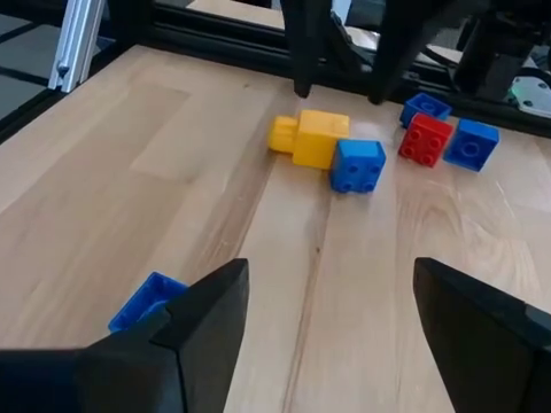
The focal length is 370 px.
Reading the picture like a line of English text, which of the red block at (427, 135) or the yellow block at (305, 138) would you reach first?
the yellow block
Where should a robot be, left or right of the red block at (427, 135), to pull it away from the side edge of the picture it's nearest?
left
